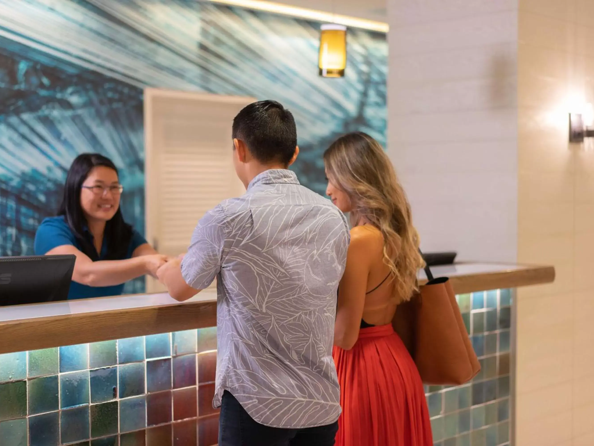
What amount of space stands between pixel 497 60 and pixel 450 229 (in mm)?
923

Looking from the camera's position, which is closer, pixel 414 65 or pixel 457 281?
pixel 457 281

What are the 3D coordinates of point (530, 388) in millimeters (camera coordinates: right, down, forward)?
(1190, 843, 3658)

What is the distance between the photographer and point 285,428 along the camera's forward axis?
67.0 inches

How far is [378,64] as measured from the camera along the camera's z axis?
6.87 meters

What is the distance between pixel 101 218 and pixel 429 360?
1574 millimetres

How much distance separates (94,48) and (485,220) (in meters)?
3.10

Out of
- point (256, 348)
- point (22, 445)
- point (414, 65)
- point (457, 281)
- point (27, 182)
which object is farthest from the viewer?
point (27, 182)

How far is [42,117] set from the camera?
4938 mm

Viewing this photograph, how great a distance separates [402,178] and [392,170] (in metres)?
2.00

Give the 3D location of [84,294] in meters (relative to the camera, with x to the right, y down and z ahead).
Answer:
(-0.92, 0.31, 3.10)

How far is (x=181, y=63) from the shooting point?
563cm

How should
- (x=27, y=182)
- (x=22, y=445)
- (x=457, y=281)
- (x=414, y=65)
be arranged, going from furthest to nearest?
(x=27, y=182)
(x=414, y=65)
(x=457, y=281)
(x=22, y=445)

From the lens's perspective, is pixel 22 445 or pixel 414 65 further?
pixel 414 65

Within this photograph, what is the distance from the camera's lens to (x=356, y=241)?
206cm

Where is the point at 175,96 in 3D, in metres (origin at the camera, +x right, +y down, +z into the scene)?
(-0.94, -0.98, 5.59)

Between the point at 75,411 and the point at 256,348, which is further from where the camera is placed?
the point at 75,411

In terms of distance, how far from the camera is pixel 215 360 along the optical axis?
2388 millimetres

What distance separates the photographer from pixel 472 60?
3.77 m

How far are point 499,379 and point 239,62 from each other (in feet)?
11.6

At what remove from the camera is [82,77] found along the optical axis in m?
5.13

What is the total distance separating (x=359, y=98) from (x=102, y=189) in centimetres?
403

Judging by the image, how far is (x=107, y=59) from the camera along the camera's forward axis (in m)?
5.25
